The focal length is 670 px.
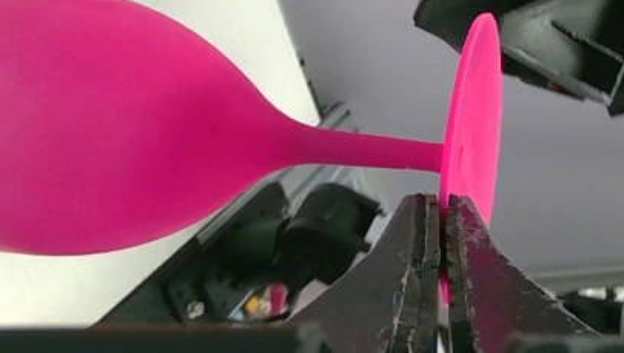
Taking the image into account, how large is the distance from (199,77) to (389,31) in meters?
0.686

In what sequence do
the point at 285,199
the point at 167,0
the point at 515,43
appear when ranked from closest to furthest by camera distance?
the point at 515,43, the point at 167,0, the point at 285,199

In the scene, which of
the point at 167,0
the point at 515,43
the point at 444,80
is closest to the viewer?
the point at 515,43

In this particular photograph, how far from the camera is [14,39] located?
0.183 m

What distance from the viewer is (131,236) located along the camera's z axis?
0.601 ft

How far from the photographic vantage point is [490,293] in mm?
86

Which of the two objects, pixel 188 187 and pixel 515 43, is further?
pixel 515 43

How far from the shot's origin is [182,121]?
0.179 meters

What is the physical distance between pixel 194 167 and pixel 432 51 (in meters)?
0.691

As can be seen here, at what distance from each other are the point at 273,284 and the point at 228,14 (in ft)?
0.945

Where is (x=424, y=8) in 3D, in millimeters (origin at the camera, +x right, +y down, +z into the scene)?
(59, -89, 345)

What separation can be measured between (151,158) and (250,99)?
2.9 cm

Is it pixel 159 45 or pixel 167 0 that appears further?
pixel 167 0

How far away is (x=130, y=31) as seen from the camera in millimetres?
186

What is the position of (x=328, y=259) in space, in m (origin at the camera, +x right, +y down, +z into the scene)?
(0.017, 0.071, 0.593)

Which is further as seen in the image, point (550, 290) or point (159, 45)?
point (550, 290)

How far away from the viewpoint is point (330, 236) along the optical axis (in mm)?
583

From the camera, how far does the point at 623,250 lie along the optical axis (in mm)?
834

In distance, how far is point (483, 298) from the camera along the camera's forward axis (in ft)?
0.277

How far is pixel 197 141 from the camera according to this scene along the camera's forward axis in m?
0.180

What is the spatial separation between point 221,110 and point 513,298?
0.377 ft

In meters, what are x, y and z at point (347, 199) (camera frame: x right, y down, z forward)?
(0.034, 0.020, 0.613)
